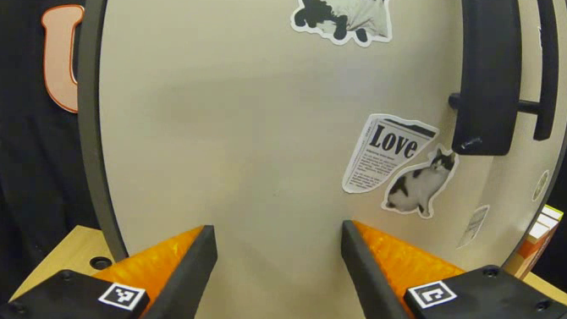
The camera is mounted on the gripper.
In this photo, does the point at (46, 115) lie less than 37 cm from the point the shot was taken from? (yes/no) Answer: no
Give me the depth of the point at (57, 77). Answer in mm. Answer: 544 mm
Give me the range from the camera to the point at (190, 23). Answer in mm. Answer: 128 mm
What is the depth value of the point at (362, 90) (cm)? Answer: 14.4 cm
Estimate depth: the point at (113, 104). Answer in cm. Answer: 14.5 cm
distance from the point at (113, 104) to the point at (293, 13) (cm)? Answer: 12.8 cm
